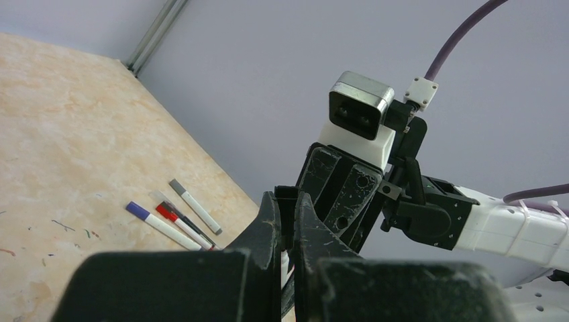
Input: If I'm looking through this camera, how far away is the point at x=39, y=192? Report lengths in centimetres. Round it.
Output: ~32 cm
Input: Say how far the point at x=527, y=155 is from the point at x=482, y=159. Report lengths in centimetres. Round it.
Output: ~8 cm
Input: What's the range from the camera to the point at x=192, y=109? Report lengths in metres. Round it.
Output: ~0.76 m
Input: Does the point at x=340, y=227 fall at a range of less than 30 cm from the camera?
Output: Yes
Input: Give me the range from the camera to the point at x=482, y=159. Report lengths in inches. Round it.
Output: ~24 in
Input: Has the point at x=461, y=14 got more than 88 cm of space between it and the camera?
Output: No
